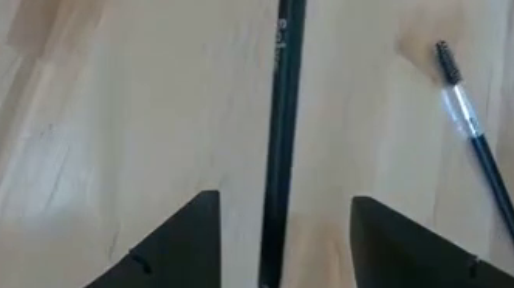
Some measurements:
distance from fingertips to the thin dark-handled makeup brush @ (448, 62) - 18.2 cm
